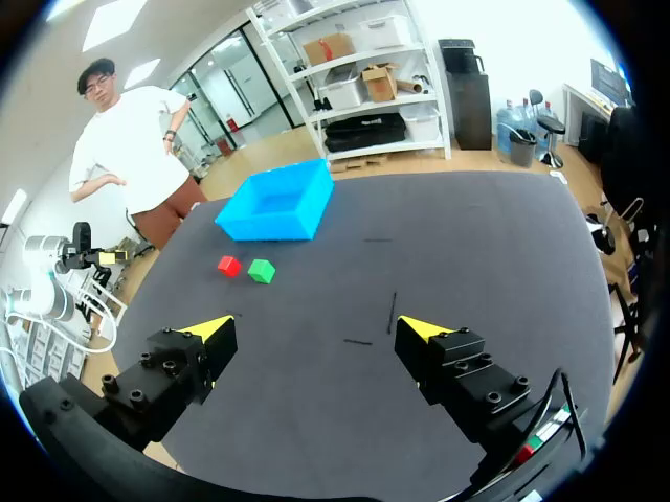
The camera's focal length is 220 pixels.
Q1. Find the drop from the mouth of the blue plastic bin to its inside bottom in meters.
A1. 0.072

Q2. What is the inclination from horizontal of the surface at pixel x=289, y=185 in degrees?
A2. 85

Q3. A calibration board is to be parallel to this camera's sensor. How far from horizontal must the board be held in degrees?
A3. 43

